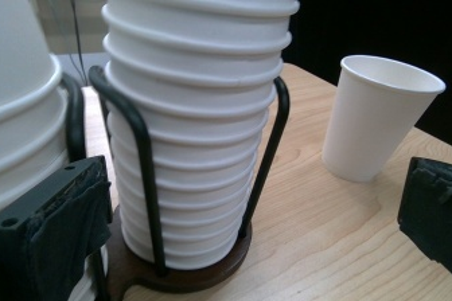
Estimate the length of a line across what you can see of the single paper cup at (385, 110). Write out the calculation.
Real size ≈ 12.2 cm
Opposite edges: (371, 178), (396, 61)
Apparent size = √((396 − 371)² + (178 − 61)²) = 120 px
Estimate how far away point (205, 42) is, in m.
0.11
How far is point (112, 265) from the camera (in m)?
0.19
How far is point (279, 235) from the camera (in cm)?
23.9
